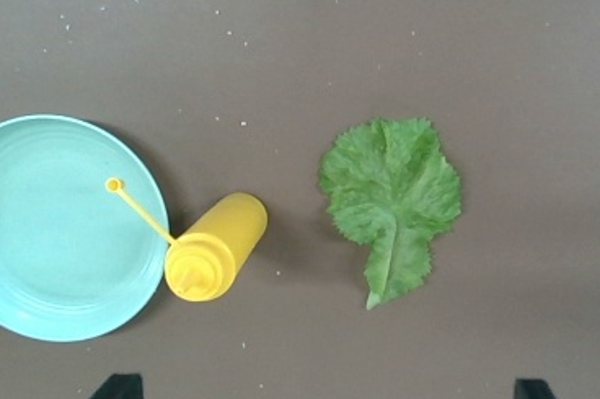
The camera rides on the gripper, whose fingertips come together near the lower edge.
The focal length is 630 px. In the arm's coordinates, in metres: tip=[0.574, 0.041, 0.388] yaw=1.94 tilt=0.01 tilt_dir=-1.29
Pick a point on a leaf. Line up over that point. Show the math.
Leaf: pixel (392, 186)
Going straight down, the gripper lands at: (364, 182)
Offset right in the image: about 0.024 m
Offset up in the image: about -0.003 m
Image right, in the arm's axes = (cos(yaw), sin(yaw)) = (cos(1.94), sin(1.94)) = (-0.361, 0.933)
Image up, in the arm's axes = (-sin(yaw), cos(yaw)) = (-0.933, -0.361)
Move = offset right * image right + offset up * image up = 0.024 * (-0.361, 0.933) + (-0.003) * (-0.933, -0.361) = (-0.006, 0.023) m
Target = tip + move = (0.574, 0.041) + (-0.006, 0.023) = (0.568, 0.064) m
Distance to move = sqrt((-0.006)^2 + 0.023^2) = 0.024 m
Lined up before the move (within 0.02 m)? 0.024 >= 0.02, so no
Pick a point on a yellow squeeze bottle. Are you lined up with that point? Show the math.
Yellow squeeze bottle: pixel (206, 258)
Going straight down, the gripper lands at: (364, 182)
Offset right in the image: about -0.099 m
Offset up in the image: about -0.027 m
Image right, in the arm's axes = (cos(yaw), sin(yaw)) = (cos(1.94), sin(1.94)) = (-0.361, 0.933)
Image up, in the arm's axes = (-sin(yaw), cos(yaw)) = (-0.933, -0.361)
Move = offset right * image right + offset up * image up = -0.099 * (-0.361, 0.933) + (-0.027) * (-0.933, -0.361) = (0.061, -0.083) m
Target = tip + move = (0.574, 0.041) + (0.061, -0.083) = (0.635, -0.042) m
Distance to move = sqrt(0.061^2 + (-0.083)^2) = 0.103 m
Lined up (within 0.02 m)? 0.103 >= 0.02, so no
